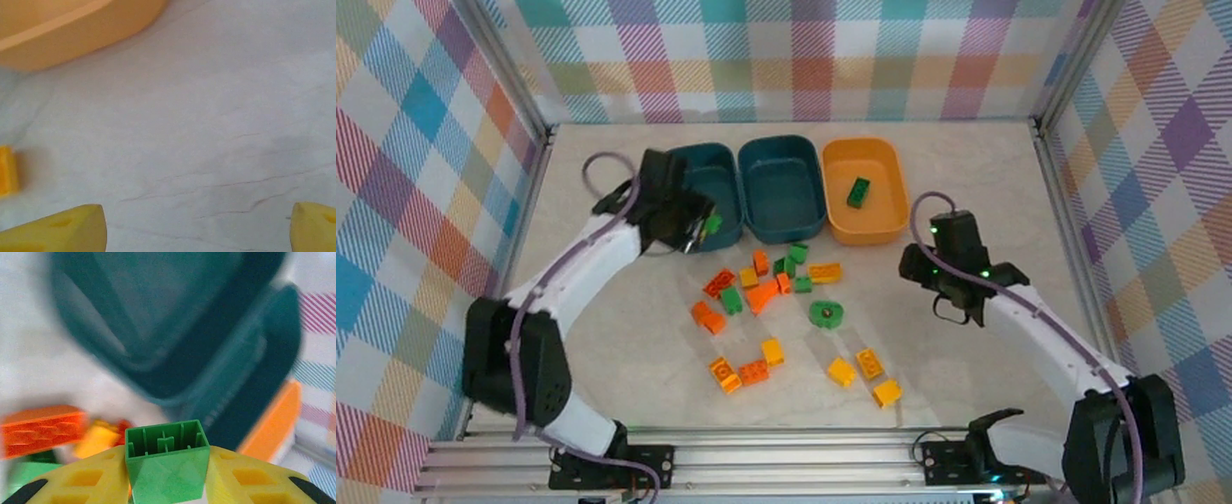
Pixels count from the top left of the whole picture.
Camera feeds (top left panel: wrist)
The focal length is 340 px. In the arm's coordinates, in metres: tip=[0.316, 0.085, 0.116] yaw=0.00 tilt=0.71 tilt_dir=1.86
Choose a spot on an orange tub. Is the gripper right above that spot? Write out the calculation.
Orange tub: pixel (67, 26)
Spot straight below the gripper: (239, 192)
Error right in the picture ≈ -0.074 m
Error up in the picture ≈ 0.083 m
Picture right, in the arm's axes = (cos(yaw), sin(yaw)) = (cos(0.00), sin(0.00)) = (1.000, 0.000)
Picture up, in the arm's axes = (-sin(yaw), cos(yaw)) = (0.000, 1.000)
Move = error right · picture right + error up · picture up = -0.074 · (1.000, 0.000) + 0.083 · (0.000, 1.000) = (-0.074, 0.083) m
New position = tip + move = (0.316, 0.085) + (-0.074, 0.083) = (0.242, 0.168) m
Length of the move = √((-0.074)² + 0.083²) = 0.111 m
Lined up (within 0.02 m)? 0.111 ≥ 0.02, so no
